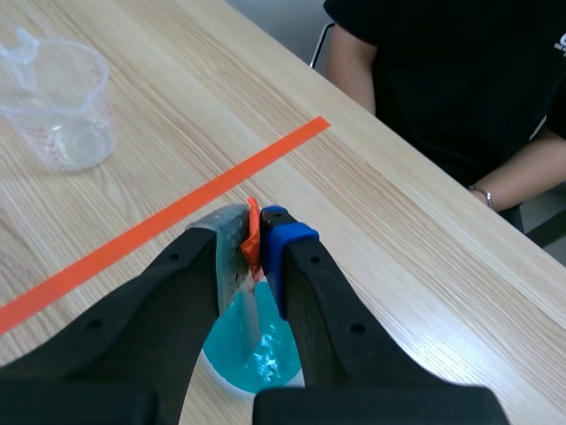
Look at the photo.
- Let me know the depth of the spot at pixel 260,110. [cm]
- 42.5 cm
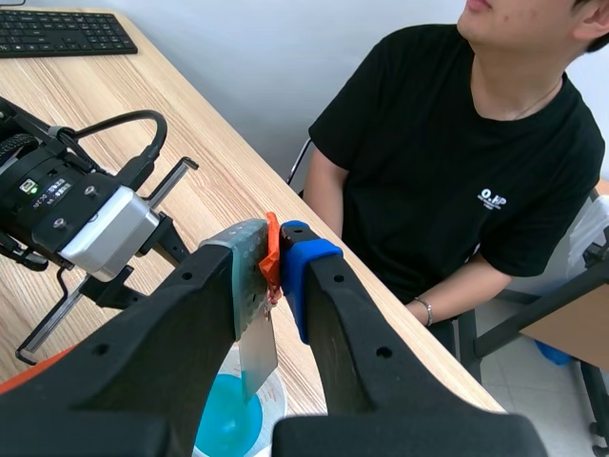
- Let me know the depth of the spot at pixel 570,383. [cm]
- 162.1 cm
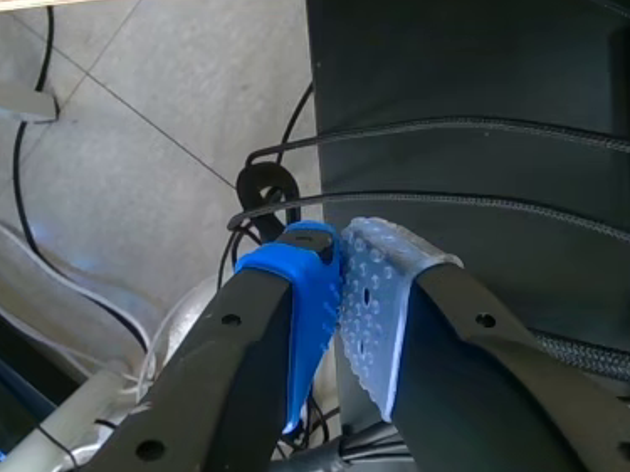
- Let me know the depth of the spot at pixel 587,340. [cm]
- 35.6 cm
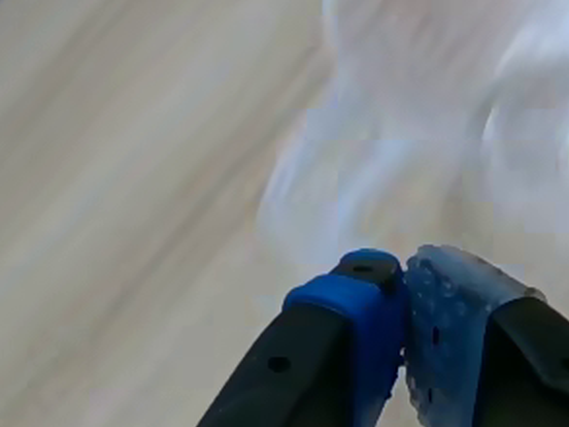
- Let me know the depth of the spot at pixel 498,200. [cm]
- 24.9 cm
